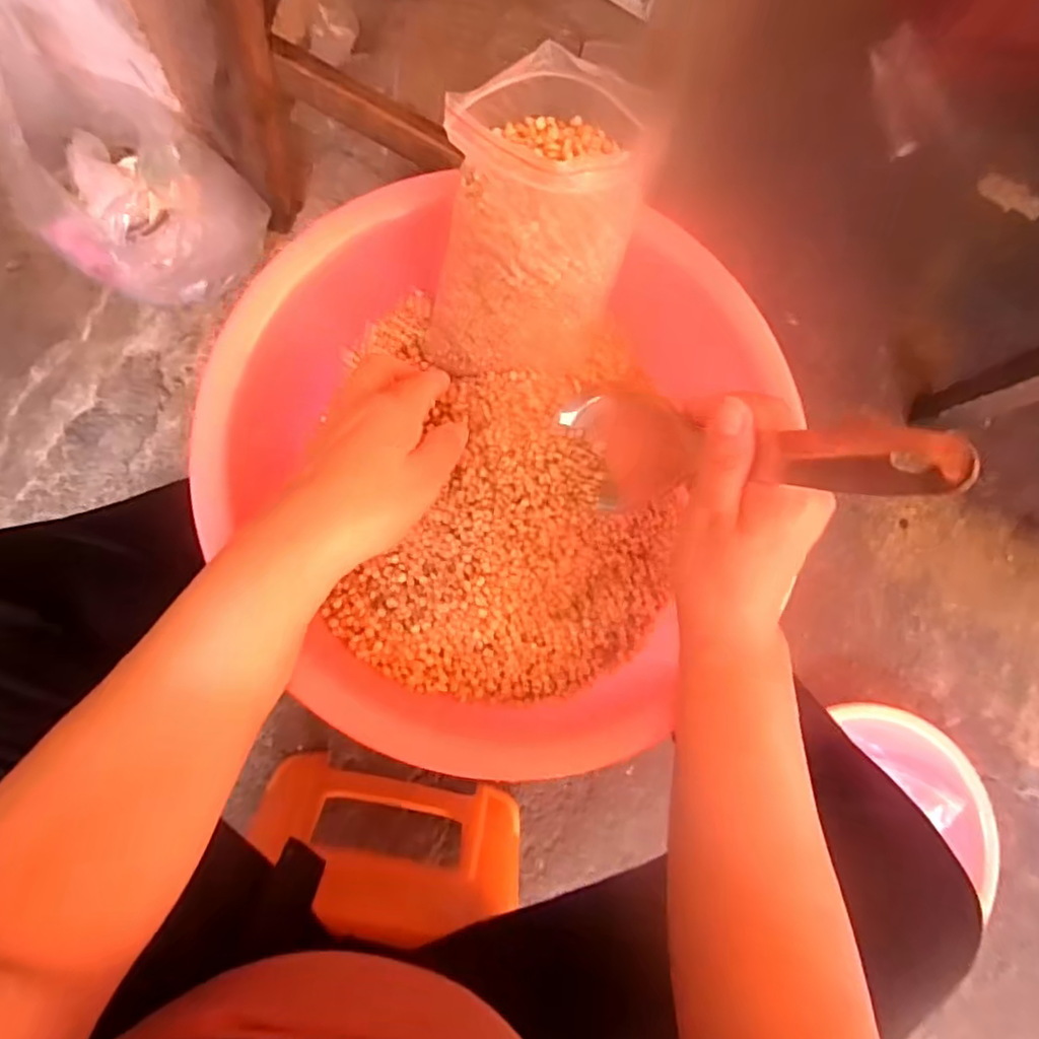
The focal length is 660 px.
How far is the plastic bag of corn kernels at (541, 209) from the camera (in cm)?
35.7
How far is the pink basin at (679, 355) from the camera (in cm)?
39.2
